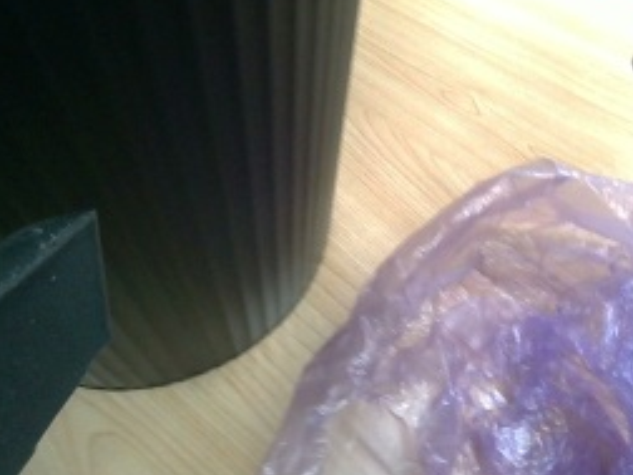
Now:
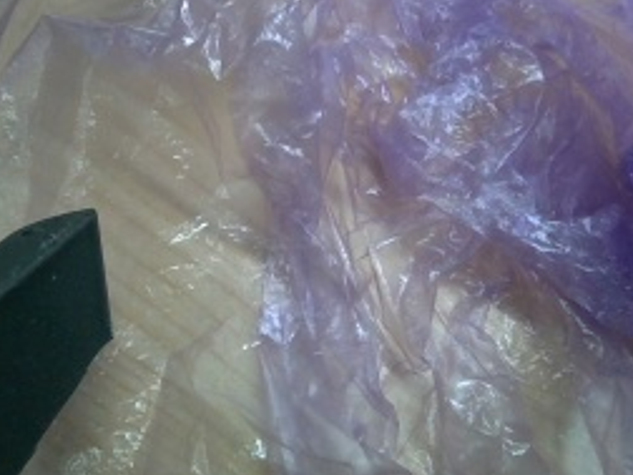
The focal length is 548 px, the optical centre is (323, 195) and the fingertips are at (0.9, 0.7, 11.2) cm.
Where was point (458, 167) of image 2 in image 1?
[519, 472]
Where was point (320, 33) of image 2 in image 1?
[453, 369]
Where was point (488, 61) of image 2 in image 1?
[540, 412]
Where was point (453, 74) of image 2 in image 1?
[521, 418]
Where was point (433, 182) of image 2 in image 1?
out of view
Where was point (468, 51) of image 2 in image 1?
[530, 404]
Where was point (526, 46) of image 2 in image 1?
[560, 409]
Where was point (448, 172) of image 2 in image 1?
[514, 474]
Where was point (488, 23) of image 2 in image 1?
[542, 392]
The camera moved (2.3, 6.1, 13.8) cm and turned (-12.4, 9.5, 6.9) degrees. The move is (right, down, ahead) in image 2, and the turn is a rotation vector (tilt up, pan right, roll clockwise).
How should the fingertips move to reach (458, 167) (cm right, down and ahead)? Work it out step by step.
Same point in image 1: (519, 472)
Lens distortion: small
Without the rotation = (519, 472) rotated by (12.4, -9.5, -6.9) degrees = (432, 310)
Shift in y = 310 - 167 = 143 px
Pixels from centre = 310 - 195 = 115 px
Depth = (focal length × move down - pixels from centre × move ahead) / shift = (548 × 6.1 - 115 × 13.8) / 143 = (3342.8 - 1587) / 143 = 1755.8 / 143 = 12.3 cm
Right of the camera = (x - centre x) × depth / focal length = (458 - 323) × 12.3 / 548 = 3.0 cm
Down from the camera = (y - centre y) × depth / focal length = (167 - 195) × 12.3 / 548 = -0.6 cm
Offset = (right, down, depth) - fingertips = (3.0, -0.6, 12.3) - (0.9, 0.7, 11.2) = (2.1, -1.3, 1.1) cm
Would the fingertips close on that exact spot? maybe
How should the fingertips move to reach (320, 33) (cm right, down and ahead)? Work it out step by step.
Same point in image 1: (453, 369)
Lens distortion: small
Without the rotation = (453, 369) rotated by (12.4, -9.5, -6.9) degrees = (368, 232)
Shift in y = 232 - 33 = 199 px
Pixels from centre = 232 - 195 = 37 px
Depth = (focal length × move down - pixels from centre × move ahead) / shift = (548 × 6.1 - 37 × 13.8) / 199 = (3342.8 - 510.6) / 199 = 2832.2 / 199 = 14.2 cm
Right of the camera = (x - centre x) × depth / focal length = (320 - 323) × 14.2 / 548 = -0.1 cm
Down from the camera = (y - centre y) × depth / focal length = (33 - 195) × 14.2 / 548 = -4.2 cm
Offset = (right, down, depth) - fingertips = (-0.1, -4.2, 14.2) - (0.9, 0.7, 11.2) = (-1.0, -4.9, 3.0) cm
Would the fingertips close on that exact spot? no
